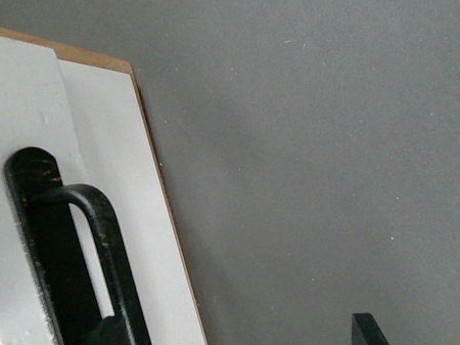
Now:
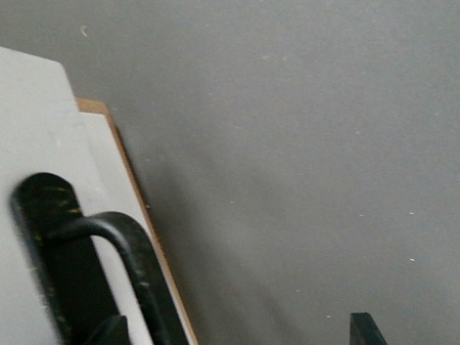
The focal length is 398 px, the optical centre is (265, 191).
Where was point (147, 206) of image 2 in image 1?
[160, 163]
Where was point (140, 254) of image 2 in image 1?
moved
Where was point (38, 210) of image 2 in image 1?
moved
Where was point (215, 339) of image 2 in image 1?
[208, 290]
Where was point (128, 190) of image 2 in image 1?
[145, 146]
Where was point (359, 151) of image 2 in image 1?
[359, 137]
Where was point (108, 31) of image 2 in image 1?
out of view
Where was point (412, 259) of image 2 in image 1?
[392, 238]
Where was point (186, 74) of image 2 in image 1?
[211, 46]
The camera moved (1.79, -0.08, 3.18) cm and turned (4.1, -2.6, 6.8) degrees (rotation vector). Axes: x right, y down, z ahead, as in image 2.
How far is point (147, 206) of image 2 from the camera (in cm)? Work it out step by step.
Same point in image 1: (160, 163)
Lens distortion: small
Corrected for the turn = (160, 163) rotated by (-4.1, 2.6, -6.8) degrees = (178, 203)
Shift in x = 178 - 147 = 31 px
Pixels from centre = 178 - 265 = -87 px
Depth = (focal length * move right - pixels from centre * move ahead) / shift = (398 * 1.79 - (-87) * 3.18) / 31 = (712.42 - (-276.66)) / 31 = 989.08 / 31 = 31.9 cm
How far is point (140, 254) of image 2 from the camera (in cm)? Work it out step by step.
Same point in image 1: it moved, so can't triangulate
Depth by eye ≈ 13.7 cm
